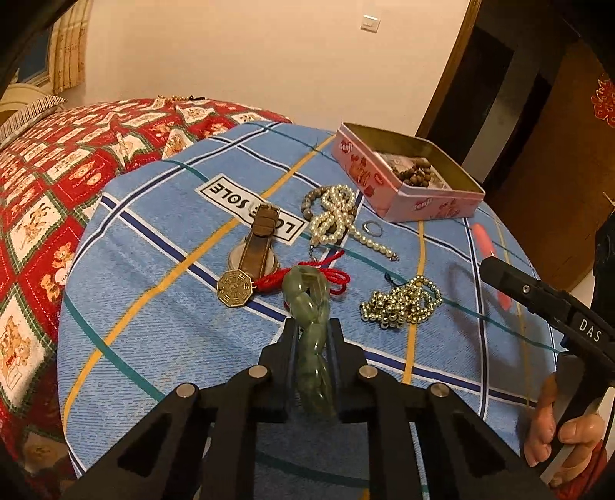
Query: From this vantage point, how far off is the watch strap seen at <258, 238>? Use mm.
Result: 160
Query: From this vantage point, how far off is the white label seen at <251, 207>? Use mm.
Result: 194
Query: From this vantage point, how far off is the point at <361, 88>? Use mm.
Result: 993
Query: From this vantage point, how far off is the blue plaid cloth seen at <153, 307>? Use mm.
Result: 113
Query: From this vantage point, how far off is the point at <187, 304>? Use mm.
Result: 123
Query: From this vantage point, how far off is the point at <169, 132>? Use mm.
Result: 270
